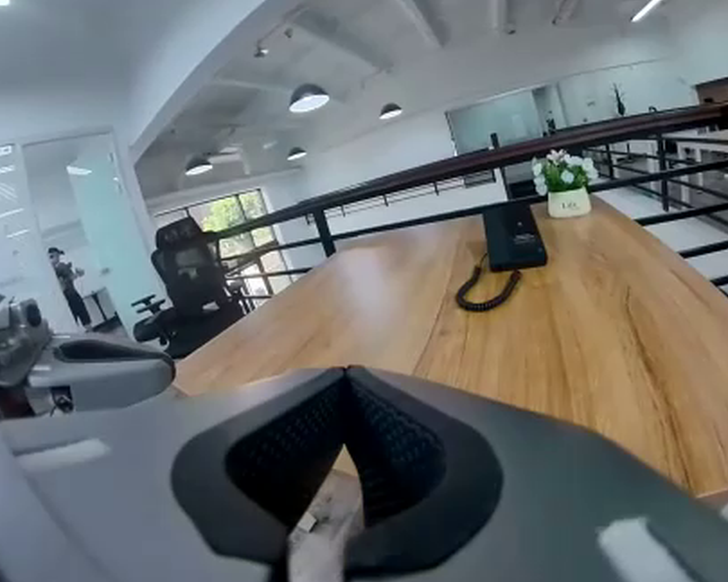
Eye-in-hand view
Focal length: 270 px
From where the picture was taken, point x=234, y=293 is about 173.9 cm away.
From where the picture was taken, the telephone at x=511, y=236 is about 56.1 cm away.
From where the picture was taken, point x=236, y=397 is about 7.9 cm away.
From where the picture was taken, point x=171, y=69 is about 132.5 cm away.
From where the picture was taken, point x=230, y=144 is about 463.0 cm away.
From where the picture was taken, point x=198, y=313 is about 172.5 cm away.
